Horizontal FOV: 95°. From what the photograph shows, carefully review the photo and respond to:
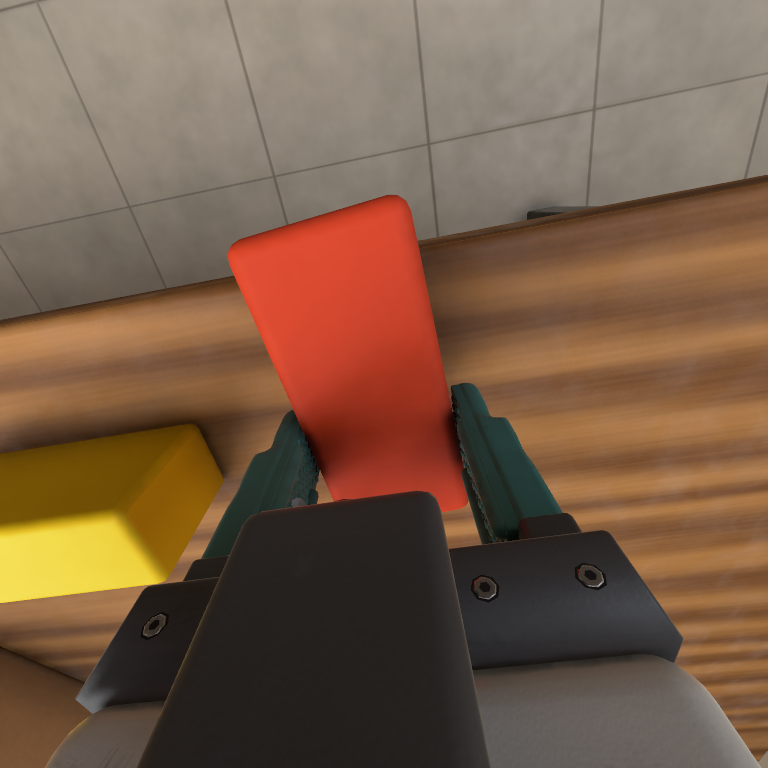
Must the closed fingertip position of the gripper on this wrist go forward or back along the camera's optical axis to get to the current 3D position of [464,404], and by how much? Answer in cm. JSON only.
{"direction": "back", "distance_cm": 2.4}

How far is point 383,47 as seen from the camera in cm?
70.9

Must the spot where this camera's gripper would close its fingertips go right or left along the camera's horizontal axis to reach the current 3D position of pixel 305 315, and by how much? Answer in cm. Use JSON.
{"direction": "left", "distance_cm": 2.6}

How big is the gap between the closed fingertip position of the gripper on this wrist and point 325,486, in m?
0.156

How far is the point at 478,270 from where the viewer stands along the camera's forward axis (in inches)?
8.37

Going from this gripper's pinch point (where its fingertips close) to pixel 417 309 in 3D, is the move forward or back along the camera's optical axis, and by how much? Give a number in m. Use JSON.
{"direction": "back", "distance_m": 0.043}

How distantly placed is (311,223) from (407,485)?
0.346ft

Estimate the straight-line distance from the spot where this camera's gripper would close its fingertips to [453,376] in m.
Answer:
0.103

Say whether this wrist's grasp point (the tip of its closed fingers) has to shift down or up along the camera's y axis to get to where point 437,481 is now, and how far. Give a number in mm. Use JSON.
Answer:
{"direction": "down", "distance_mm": 24}

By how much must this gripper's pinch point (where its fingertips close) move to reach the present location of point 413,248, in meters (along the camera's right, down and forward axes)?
(0.009, -0.059, -0.050)

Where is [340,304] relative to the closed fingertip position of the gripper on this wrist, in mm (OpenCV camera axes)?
(-14, -43, -44)

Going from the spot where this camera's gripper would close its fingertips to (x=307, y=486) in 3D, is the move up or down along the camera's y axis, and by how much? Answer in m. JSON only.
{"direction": "down", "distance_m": 0.022}

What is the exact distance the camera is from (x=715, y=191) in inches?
7.84

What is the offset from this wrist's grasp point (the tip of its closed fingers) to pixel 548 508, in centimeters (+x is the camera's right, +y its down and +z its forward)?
(4.0, 1.3, -7.3)

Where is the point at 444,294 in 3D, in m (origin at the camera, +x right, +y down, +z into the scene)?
(0.038, -0.056, 0.219)

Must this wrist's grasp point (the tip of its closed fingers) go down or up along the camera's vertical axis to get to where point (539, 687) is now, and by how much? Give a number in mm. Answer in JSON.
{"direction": "down", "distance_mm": 24}

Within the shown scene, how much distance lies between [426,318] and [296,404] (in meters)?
0.057

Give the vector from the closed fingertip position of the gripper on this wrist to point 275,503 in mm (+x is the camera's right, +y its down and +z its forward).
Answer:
(-32, 18, -54)

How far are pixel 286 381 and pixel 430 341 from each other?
2.10 inches

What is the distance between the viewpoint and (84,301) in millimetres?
937
